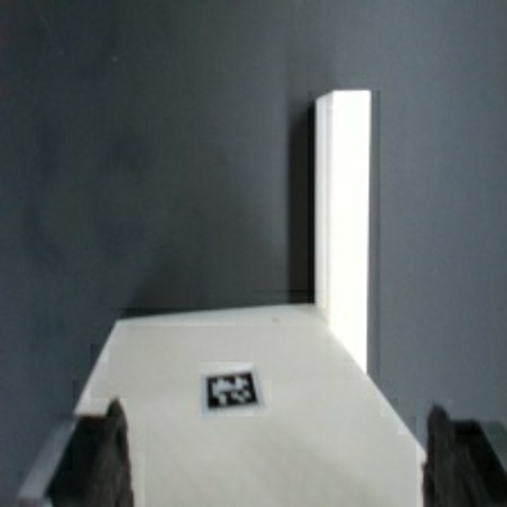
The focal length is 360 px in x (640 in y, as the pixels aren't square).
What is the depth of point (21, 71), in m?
0.194
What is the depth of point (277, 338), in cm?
18.9
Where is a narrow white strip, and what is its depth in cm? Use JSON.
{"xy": [345, 216], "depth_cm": 19.6}
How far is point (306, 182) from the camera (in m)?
0.222
